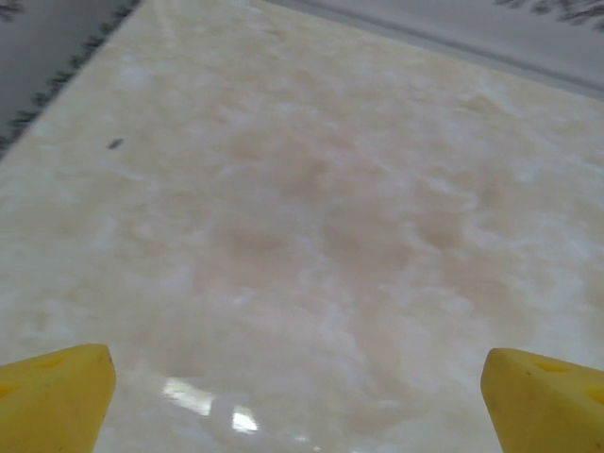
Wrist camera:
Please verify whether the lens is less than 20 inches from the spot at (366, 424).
yes
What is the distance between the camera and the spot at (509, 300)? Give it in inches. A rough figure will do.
About 11 inches from the camera.
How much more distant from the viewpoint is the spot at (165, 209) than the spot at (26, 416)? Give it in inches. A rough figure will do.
Roughly 9 inches.
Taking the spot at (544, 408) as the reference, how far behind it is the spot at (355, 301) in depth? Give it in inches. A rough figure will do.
Close to 8 inches.
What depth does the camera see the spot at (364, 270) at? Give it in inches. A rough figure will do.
About 11 inches from the camera.
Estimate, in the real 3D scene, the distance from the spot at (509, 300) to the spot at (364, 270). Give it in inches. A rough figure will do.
About 4 inches, straight-line.
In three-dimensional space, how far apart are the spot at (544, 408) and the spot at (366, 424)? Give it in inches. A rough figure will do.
It comes to 7 inches.
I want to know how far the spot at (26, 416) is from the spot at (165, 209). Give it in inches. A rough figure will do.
Around 9 inches, point to point.
